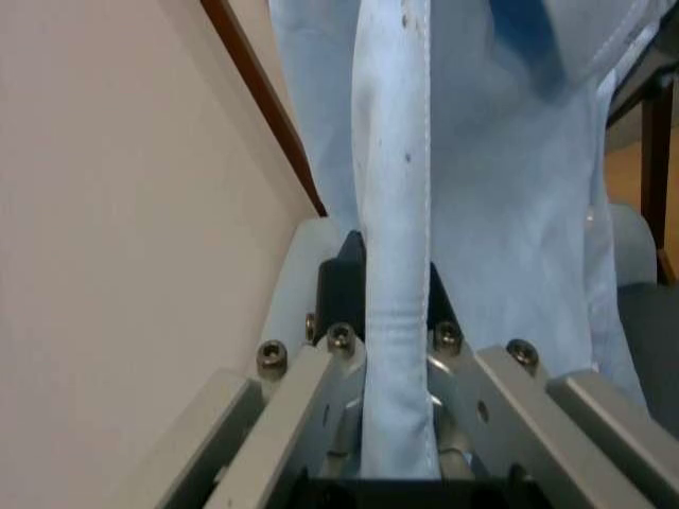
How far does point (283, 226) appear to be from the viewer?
87.7 centimetres

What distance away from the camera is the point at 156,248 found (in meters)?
0.534

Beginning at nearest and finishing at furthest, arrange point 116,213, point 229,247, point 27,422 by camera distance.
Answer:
point 27,422, point 116,213, point 229,247

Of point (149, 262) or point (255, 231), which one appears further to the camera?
point (255, 231)

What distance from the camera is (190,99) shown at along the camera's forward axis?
2.188 ft

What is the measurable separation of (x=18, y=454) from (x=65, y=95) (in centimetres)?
33.3

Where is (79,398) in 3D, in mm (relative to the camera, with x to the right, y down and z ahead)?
(-303, 126, 401)

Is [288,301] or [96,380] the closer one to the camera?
[96,380]

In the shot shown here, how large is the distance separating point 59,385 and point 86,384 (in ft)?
0.091

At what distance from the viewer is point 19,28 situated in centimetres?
42.4

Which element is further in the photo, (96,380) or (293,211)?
(293,211)

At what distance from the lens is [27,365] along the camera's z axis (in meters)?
0.366

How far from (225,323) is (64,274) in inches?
10.40

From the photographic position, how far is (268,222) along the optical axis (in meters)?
0.823

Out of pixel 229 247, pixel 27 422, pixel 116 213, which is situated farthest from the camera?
pixel 229 247

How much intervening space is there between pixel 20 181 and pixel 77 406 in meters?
0.206

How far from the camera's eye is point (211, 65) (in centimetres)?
73.8

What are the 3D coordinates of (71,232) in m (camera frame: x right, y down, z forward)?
(-0.334, -0.022, 0.430)

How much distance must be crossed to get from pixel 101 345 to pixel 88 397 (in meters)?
0.049

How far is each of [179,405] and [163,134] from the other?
34.1cm

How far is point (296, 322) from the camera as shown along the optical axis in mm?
673

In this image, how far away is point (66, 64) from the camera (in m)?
0.466

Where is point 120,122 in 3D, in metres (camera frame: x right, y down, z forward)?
(-0.330, -0.153, 0.521)
